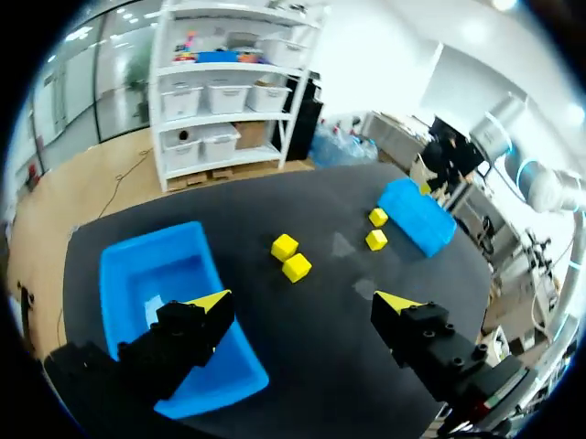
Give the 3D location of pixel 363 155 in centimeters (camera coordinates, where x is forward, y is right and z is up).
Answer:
(172.4, 59.2, 66.6)

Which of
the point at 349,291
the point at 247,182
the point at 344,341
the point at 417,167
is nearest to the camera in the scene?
the point at 344,341

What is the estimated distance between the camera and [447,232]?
1.540ft

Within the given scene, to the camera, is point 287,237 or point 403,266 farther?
point 403,266

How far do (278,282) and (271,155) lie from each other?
5.121 ft

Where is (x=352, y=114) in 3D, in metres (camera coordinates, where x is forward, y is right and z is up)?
(2.405, 0.737, 1.576)

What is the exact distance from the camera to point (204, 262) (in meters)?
0.266

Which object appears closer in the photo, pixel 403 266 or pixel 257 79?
pixel 403 266

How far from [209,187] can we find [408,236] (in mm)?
512

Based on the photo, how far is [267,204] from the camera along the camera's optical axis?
0.405 metres

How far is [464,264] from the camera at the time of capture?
0.463 meters

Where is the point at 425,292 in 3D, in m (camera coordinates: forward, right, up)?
(0.350, 0.277, -0.155)

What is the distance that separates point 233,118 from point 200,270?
129.3 centimetres

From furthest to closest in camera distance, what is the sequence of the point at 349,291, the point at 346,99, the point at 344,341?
the point at 346,99, the point at 349,291, the point at 344,341

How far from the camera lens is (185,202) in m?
0.348

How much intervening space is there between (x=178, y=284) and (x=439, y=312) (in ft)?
1.011

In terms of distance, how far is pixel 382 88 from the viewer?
2217 mm

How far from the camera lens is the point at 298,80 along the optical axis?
1.238 metres

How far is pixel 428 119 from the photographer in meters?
2.626

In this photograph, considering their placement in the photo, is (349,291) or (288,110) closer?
(349,291)

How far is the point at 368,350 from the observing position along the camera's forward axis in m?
0.243

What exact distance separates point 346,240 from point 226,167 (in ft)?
4.818

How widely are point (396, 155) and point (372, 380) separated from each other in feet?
10.358
